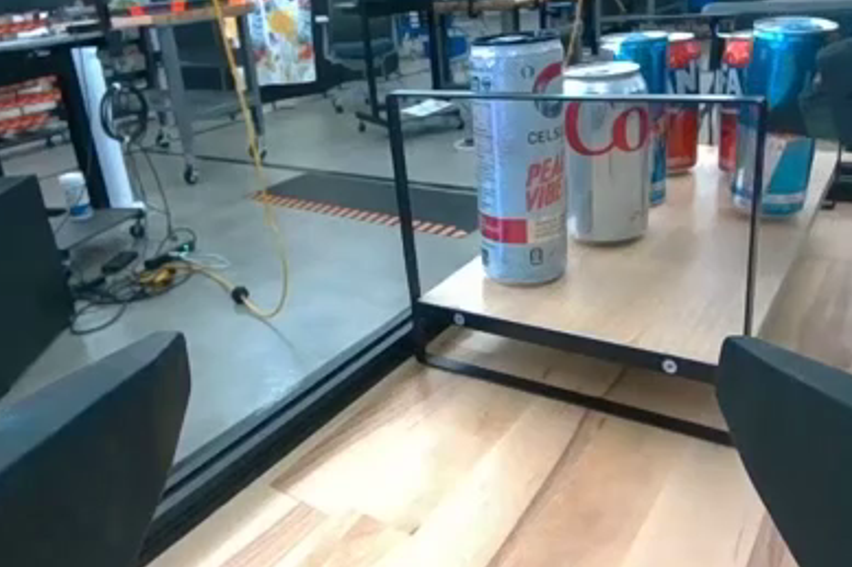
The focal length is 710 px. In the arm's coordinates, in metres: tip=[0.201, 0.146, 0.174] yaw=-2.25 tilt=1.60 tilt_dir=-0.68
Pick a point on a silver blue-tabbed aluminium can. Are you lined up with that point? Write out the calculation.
Silver blue-tabbed aluminium can: at (787, 44)
Going straight down, the gripper lands: below the picture
Offset right in the picture ≈ 0.247 m
Offset up in the picture ≈ 0.375 m
Picture right, in the arm's axes = (cos(yaw), sin(yaw)) = (cos(-2.25), sin(-2.25)) = (-0.628, -0.778)
Picture up, in the arm's axes = (-sin(yaw), cos(yaw)) = (0.778, -0.628)
Move = offset right * picture right + offset up * picture up = 0.247 * (-0.628, -0.778) + 0.375 * (0.778, -0.628) = (0.137, -0.428) m
Target = tip + move = (0.201, 0.146) + (0.137, -0.428) = (0.338, -0.282) m
Length of the move = sqrt(0.137^2 + (-0.428)^2) = 0.449 m
Lined up (within 0.02 m)? 0.449 >= 0.02, so no
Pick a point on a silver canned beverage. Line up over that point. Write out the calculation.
Silver canned beverage: at (513, 60)
Going straight down, the gripper lands: below the picture
Offset right in the picture ≈ 0.065 m
Offset up in the picture ≈ 0.345 m
Picture right, in the arm's axes = (cos(yaw), sin(yaw)) = (cos(-2.25), sin(-2.25)) = (-0.628, -0.778)
Picture up, in the arm's axes = (-sin(yaw), cos(yaw)) = (0.778, -0.628)
Move = offset right * picture right + offset up * picture up = 0.065 * (-0.628, -0.778) + 0.345 * (0.778, -0.628) = (0.228, -0.267) m
Target = tip + move = (0.201, 0.146) + (0.228, -0.267) = (0.429, -0.121) m
Length of the move = sqrt(0.228^2 + (-0.267)^2) = 0.351 m
Lined up already (within 0.02 m)? 0.351 >= 0.02, so no
